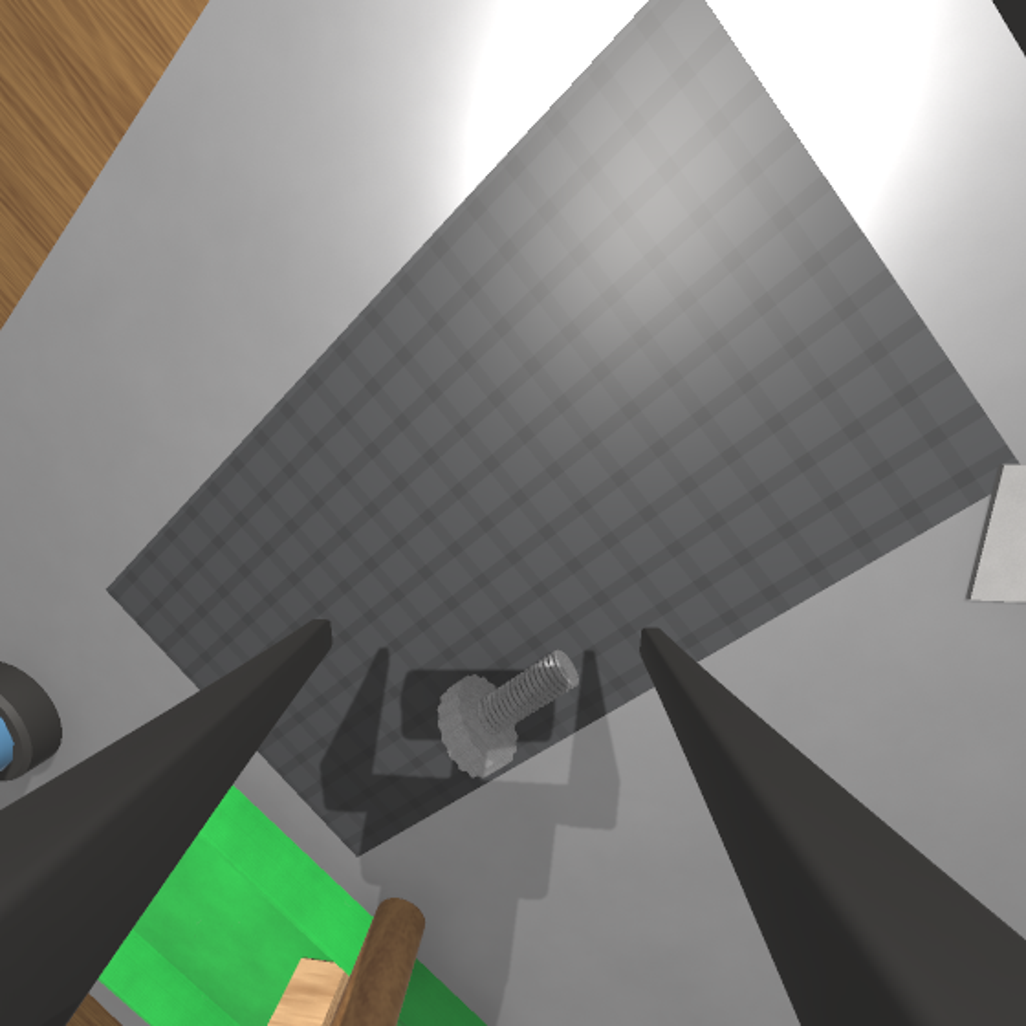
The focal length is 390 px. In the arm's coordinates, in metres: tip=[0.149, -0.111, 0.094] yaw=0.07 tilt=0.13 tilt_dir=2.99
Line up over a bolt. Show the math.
Bolt: pixel (486, 717)
Spot straight below the gripper: (518, 554)
Error right in the image: about -0.012 m
Error up in the image: about -0.079 m
Image right, in the arm's axes = (cos(yaw), sin(yaw)) = (cos(0.07), sin(0.07)) = (0.998, 0.070)
Image up, in the arm's axes = (-sin(yaw), cos(yaw)) = (-0.070, 0.998)
Move = error right * image right + error up * image up = -0.012 * (0.998, 0.070) + (-0.079) * (-0.070, 0.998) = (-0.006, -0.080) m
New position = tip + move = (0.149, -0.111) + (-0.006, -0.080) = (0.143, -0.191) m
Length of the move = sqrt((-0.006)^2 + (-0.080)^2) = 0.080 m
Lined up before the move (within 0.02 m)? 0.080 >= 0.02, so no
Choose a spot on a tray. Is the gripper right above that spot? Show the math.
Tray: pixel (244, 942)
Spot straight below the gripper: (518, 554)
Error right in the image: about -0.217 m
Error up in the image: about -0.344 m
Image right, in the arm's axes = (cos(yaw), sin(yaw)) = (cos(0.07), sin(0.07)) = (0.998, 0.070)
Image up, in the arm's axes = (-sin(yaw), cos(yaw)) = (-0.070, 0.998)
Move = error right * image right + error up * image up = -0.217 * (0.998, 0.070) + (-0.344) * (-0.070, 0.998) = (-0.192, -0.359) m
New position = tip + move = (0.149, -0.111) + (-0.192, -0.359) = (-0.043, -0.470) m
Length of the move = sqrt((-0.192)^2 + (-0.359)^2) = 0.407 m
Lined up (within 0.02 m)? 0.407 >= 0.02, so no
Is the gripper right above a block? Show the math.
Block: pixel (310, 995)
Spot straight below the gripper: (518, 554)
Error right in the image: about -0.144 m
Error up in the image: about -0.342 m
Image right, in the arm's axes = (cos(yaw), sin(yaw)) = (cos(0.07), sin(0.07)) = (0.998, 0.070)
Image up, in the arm's axes = (-sin(yaw), cos(yaw)) = (-0.070, 0.998)
Move = error right * image right + error up * image up = -0.144 * (0.998, 0.070) + (-0.342) * (-0.070, 0.998) = (-0.120, -0.351) m
New position = tip + move = (0.149, -0.111) + (-0.120, -0.351) = (0.029, -0.462) m
Length of the move = sqrt((-0.120)^2 + (-0.351)^2) = 0.371 m
Lined up (within 0.02 m)? 0.371 >= 0.02, so no
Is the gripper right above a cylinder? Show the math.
Cylinder: pixel (382, 966)
Spot straight below the gripper: (518, 554)
Error right in the image: about -0.078 m
Error up in the image: about -0.269 m
Image right, in the arm's axes = (cos(yaw), sin(yaw)) = (cos(0.07), sin(0.07)) = (0.998, 0.070)
Image up, in the arm's axes = (-sin(yaw), cos(yaw)) = (-0.070, 0.998)
Move = error right * image right + error up * image up = -0.078 * (0.998, 0.070) + (-0.269) * (-0.070, 0.998) = (-0.059, -0.274) m
New position = tip + move = (0.149, -0.111) + (-0.059, -0.274) = (0.090, -0.385) m
Length of the move = sqrt((-0.059)^2 + (-0.274)^2) = 0.280 m
Lined up (within 0.02 m)? 0.280 >= 0.02, so no
